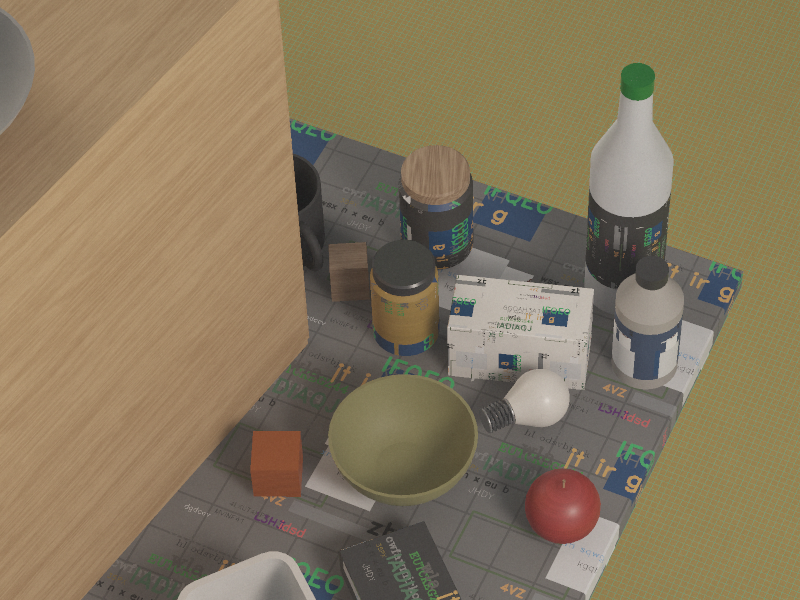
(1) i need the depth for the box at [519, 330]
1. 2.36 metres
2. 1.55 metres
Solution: 1. 2.36 metres
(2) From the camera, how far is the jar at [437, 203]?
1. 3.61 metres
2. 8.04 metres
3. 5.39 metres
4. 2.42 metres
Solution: 4. 2.42 metres
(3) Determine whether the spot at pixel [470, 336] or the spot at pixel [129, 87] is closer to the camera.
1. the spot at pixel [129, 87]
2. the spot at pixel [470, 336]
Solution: 1. the spot at pixel [129, 87]
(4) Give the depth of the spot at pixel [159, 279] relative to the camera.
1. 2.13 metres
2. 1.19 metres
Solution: 1. 2.13 metres
